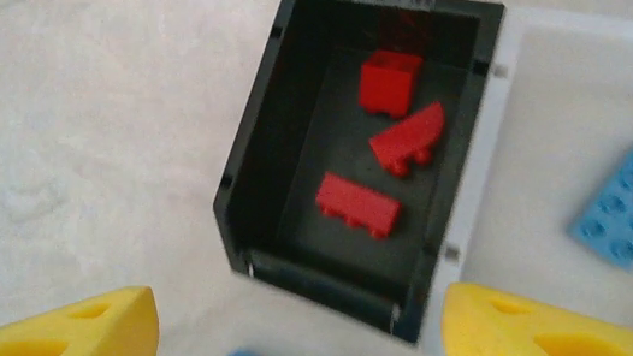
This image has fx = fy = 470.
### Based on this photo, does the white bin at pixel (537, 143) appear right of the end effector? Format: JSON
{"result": true}

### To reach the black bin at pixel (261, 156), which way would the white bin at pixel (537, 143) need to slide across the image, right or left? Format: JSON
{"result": "left"}

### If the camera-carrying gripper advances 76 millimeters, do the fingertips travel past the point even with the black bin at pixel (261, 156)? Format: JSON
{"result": false}

